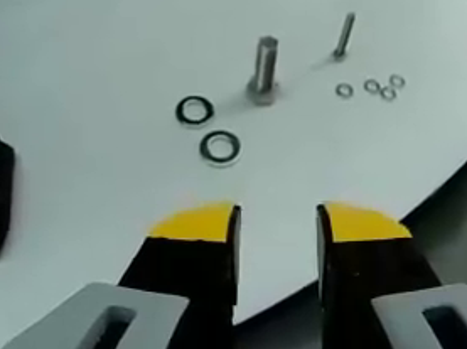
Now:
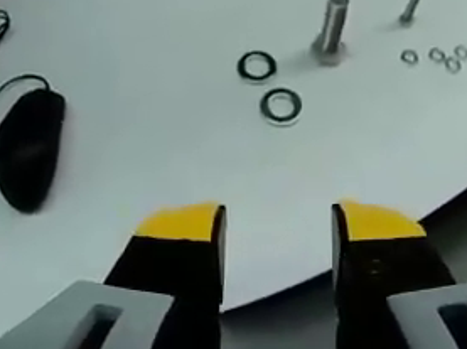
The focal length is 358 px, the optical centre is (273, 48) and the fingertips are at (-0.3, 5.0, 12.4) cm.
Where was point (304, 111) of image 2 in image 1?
[243, 151]
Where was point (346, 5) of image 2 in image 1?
[275, 47]
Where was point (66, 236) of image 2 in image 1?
[27, 284]
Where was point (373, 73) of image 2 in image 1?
[308, 109]
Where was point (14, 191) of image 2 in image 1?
out of view
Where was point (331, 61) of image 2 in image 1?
[266, 101]
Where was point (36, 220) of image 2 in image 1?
out of view
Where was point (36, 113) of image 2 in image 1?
out of view
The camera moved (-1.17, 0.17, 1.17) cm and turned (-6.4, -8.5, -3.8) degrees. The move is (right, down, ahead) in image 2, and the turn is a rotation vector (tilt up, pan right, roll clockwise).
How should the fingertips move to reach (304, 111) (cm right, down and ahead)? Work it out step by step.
Same point in image 1: (243, 151)
Lens distortion: too large to triangulate
Estimated depth ≈ 29.7 cm
Right of the camera = (x − centre x) × depth / focal length = (304 − 273) × 29.7 / 358 = 2.6 cm
Down from the camera = (y − centre y) × depth / focal length = (111 − 48) × 29.7 / 358 = 5.2 cm
From the fingertips = (right, down, depth) − fingertips = (2.6, 5.2, 29.7) − (-0.3, 5.0, 12.4) = (2.9, 0.2, 17.3) cm
Between the fingers? no
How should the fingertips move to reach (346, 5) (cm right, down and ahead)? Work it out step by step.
Same point in image 1: (275, 47)
Lens distortion: too large to triangulate
Estimated depth ≈ 28.7 cm
Right of the camera ≈ 6.0 cm
Down from the camera ≈ -3.5 cm
From the fingertips = (right, down, depth) − fingertips = (6.0, -3.5, 28.7) − (-0.3, 5.0, 12.4) = (6.3, -8.5, 16.3) cm
Between the fingers? no
